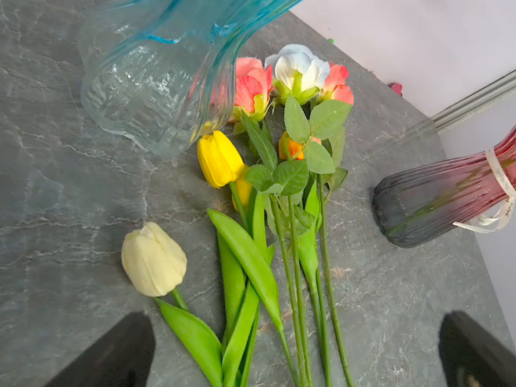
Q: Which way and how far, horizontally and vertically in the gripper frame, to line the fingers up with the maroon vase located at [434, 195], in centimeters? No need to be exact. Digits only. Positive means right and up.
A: (+19, -14)
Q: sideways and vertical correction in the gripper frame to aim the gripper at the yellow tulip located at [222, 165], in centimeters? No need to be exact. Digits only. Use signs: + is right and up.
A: (-6, -3)
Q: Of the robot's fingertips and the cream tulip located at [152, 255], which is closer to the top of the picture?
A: the cream tulip located at [152, 255]
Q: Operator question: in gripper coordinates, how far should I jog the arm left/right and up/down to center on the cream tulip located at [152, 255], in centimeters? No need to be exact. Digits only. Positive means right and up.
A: (-9, -5)
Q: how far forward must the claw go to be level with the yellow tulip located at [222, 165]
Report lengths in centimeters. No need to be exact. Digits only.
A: 16
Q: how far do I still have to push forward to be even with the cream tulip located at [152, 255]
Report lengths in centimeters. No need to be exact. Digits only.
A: 8
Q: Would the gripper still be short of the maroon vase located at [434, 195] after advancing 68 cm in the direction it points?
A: no
